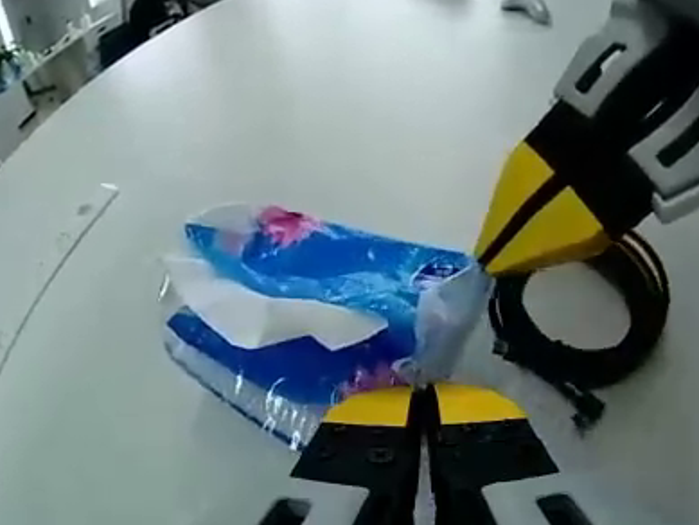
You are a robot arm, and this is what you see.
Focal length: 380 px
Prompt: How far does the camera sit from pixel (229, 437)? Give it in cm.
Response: Depth: 18.1 cm.

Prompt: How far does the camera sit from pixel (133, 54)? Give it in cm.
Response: Depth: 74.4 cm.

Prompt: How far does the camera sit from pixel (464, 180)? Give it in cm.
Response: Depth: 26.2 cm.

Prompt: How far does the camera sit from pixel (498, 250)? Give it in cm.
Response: Depth: 13.5 cm.

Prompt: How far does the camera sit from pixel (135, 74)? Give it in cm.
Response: Depth: 61.2 cm.

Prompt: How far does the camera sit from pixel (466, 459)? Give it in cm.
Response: Depth: 7.1 cm.

